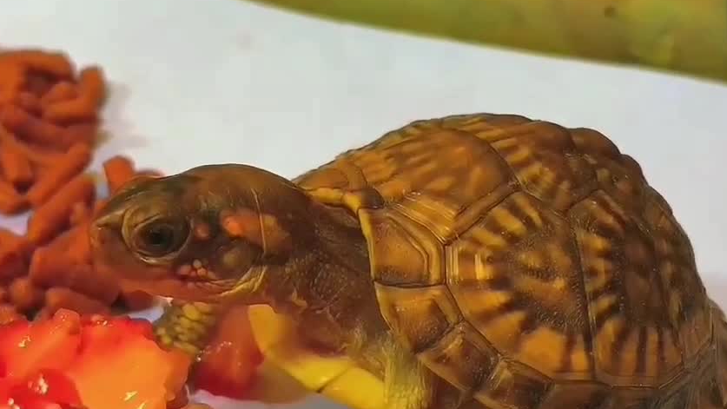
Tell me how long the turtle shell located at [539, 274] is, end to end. About 4.5 centimeters
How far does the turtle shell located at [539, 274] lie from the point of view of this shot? About 15.7 centimeters
